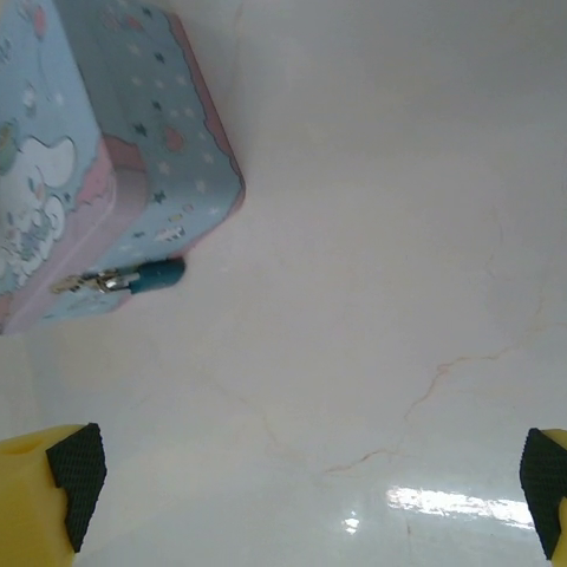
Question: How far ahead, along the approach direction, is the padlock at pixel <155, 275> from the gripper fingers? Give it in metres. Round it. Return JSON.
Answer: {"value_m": 0.17}

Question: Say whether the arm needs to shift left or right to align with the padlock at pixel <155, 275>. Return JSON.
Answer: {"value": "left"}

